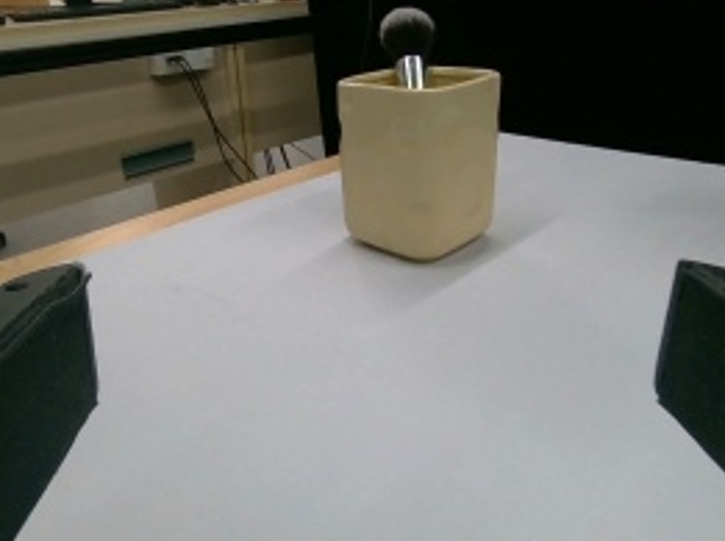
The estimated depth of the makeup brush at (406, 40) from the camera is 40.3 cm.
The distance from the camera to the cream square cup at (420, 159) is 35.1 cm.
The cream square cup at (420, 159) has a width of 9.9 cm.
